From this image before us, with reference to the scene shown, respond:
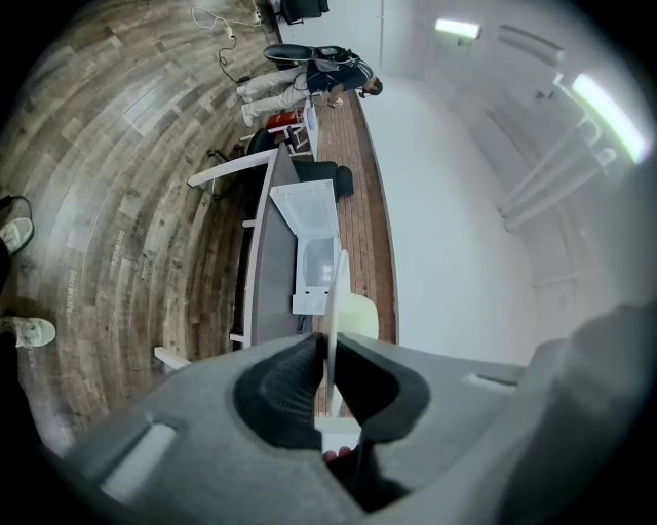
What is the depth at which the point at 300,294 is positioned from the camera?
2.644ft

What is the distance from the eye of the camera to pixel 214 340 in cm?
101.0

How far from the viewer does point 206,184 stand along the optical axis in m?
0.976

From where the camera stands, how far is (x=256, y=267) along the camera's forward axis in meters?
0.518

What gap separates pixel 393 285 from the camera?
122.8cm

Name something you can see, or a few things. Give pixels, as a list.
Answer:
- dish [334, 297]

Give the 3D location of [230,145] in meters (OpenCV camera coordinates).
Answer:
(-0.974, -1.154, 1.170)

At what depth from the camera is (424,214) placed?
4.031 feet

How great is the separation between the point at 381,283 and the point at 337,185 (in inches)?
40.07

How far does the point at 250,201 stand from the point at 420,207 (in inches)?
69.25

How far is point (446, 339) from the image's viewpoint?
94.4 cm

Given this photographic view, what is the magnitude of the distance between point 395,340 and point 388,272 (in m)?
0.575

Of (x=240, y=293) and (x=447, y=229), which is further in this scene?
(x=240, y=293)

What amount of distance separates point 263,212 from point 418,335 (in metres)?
1.259

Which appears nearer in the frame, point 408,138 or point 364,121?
point 408,138

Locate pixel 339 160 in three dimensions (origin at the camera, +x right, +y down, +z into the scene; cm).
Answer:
(12.9, -122.4, 168.6)

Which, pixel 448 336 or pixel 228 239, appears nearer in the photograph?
pixel 448 336

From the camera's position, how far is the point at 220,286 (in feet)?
3.812
